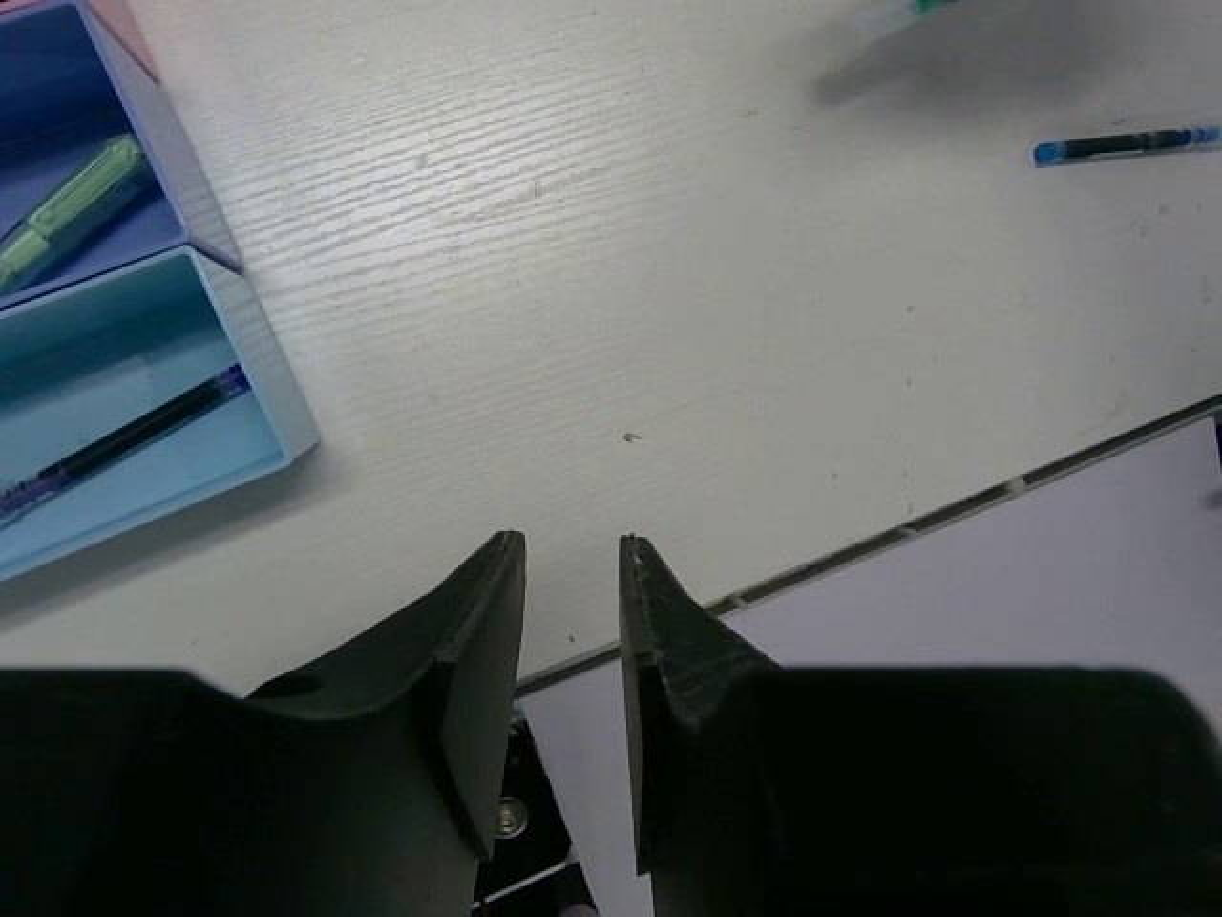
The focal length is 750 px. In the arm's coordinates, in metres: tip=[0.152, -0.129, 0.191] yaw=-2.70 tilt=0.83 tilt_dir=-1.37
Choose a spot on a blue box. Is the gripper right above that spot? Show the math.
Blue box: pixel (100, 352)
Where the gripper would land: (482, 470)
Offset right in the image: about -0.146 m
Offset up in the image: about 0.048 m
Image right, in the arm's axes = (cos(yaw), sin(yaw)) = (cos(-2.70), sin(-2.70)) = (-0.904, -0.427)
Image up, in the arm's axes = (-sin(yaw), cos(yaw)) = (0.427, -0.904)
Move = offset right * image right + offset up * image up = -0.146 * (-0.904, -0.427) + 0.048 * (0.427, -0.904) = (0.152, 0.019) m
Goal = tip + move = (0.152, -0.129) + (0.152, 0.019) = (0.304, -0.110) m
Distance to move = sqrt(0.152^2 + 0.019^2) = 0.153 m
Lined up (within 0.02 m)? 0.153 >= 0.02, so no
